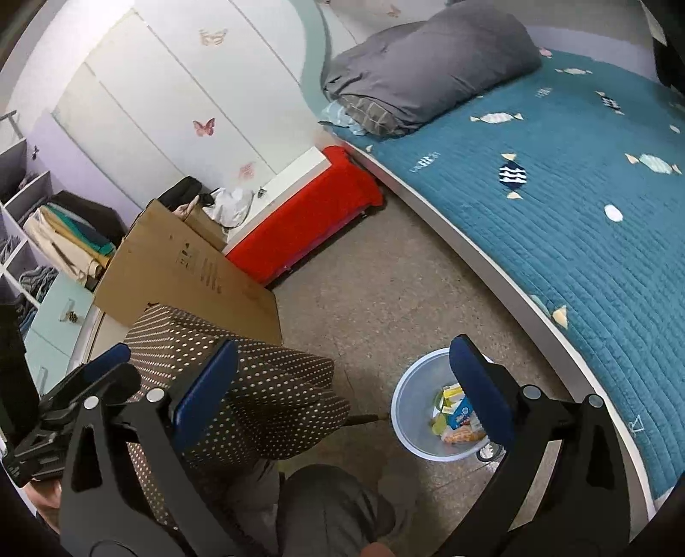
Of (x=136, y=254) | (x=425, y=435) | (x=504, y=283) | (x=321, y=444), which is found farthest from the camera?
(x=321, y=444)

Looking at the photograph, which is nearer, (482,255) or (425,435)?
(482,255)

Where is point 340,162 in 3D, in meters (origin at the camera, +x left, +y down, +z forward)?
(0.015, -0.466, 1.143)

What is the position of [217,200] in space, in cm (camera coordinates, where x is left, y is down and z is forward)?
(64.3, -33.1, 121.3)

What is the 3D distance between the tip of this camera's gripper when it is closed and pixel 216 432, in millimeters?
227

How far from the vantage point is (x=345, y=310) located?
109.7 cm

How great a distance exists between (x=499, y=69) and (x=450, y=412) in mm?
1150

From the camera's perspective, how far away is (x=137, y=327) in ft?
1.356

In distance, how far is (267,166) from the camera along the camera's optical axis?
1366 mm

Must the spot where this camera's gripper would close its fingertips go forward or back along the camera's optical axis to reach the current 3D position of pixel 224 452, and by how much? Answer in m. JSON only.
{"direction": "forward", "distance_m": 0.101}

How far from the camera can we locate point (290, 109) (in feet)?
3.948

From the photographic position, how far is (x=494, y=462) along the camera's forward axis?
0.473 metres

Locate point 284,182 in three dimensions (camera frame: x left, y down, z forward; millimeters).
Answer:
(290, -411, 1247)

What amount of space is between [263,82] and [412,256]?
1.131 metres

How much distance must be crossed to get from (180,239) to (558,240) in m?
1.201

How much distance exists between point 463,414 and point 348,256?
2.891ft

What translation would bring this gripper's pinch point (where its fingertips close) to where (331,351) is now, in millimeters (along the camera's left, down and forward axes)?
(50, 304, 885)

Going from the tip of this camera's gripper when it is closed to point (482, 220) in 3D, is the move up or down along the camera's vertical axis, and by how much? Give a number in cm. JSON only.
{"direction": "up", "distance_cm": 12.4}

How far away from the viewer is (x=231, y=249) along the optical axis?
48.21 inches

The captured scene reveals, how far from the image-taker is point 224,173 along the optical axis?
1.310 m

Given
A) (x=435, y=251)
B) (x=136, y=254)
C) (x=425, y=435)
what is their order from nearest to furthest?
(x=425, y=435) < (x=136, y=254) < (x=435, y=251)

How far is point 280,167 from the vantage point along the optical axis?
1.394 meters

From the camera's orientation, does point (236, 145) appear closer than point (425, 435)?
No

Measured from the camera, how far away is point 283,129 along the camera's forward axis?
126.3 centimetres

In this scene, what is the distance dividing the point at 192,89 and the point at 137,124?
1.213ft

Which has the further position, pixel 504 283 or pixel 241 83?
pixel 241 83

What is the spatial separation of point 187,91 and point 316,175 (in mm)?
851
